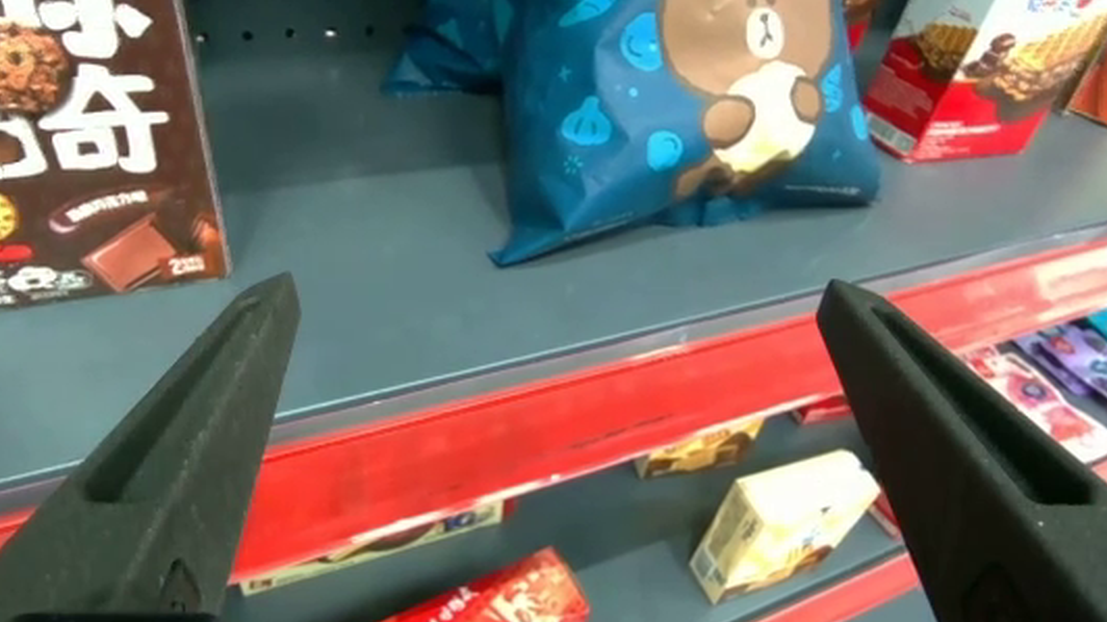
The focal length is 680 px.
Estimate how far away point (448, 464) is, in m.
0.224
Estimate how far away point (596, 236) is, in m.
0.300
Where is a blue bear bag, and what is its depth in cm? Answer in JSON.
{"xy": [687, 90], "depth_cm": 26.0}
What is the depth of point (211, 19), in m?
0.382
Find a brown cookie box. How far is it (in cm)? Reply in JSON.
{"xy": [30, 115], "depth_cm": 19.3}
